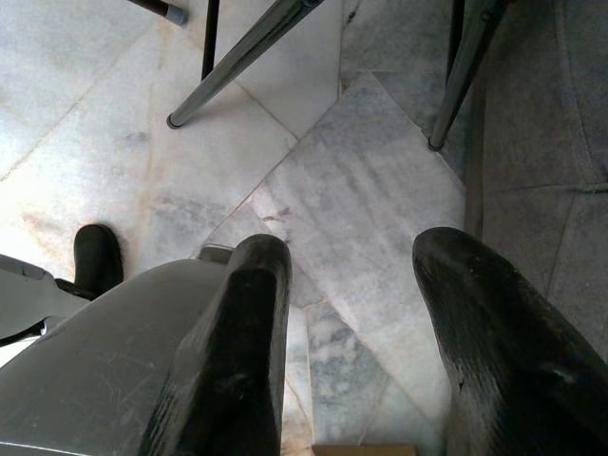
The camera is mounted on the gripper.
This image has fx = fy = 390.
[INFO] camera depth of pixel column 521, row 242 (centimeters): 35
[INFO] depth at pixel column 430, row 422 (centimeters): 67
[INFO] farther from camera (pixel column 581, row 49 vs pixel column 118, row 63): pixel column 118, row 63
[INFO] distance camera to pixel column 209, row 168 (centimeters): 64
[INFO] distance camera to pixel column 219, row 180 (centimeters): 65
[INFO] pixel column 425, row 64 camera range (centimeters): 65
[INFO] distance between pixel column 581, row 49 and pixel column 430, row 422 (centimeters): 61
